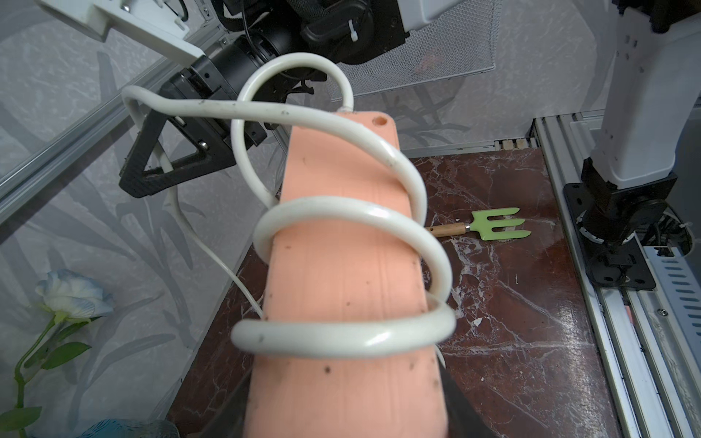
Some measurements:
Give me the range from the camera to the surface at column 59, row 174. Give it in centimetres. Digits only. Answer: 35.0
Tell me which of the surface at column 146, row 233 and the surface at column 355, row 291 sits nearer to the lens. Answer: surface at column 355, row 291
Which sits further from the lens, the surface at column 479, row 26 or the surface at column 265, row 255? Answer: surface at column 479, row 26
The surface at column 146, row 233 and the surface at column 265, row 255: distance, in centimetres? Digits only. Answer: 55.5
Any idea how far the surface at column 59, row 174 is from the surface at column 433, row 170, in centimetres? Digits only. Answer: 69.6
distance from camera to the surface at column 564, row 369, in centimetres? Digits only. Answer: 34.4
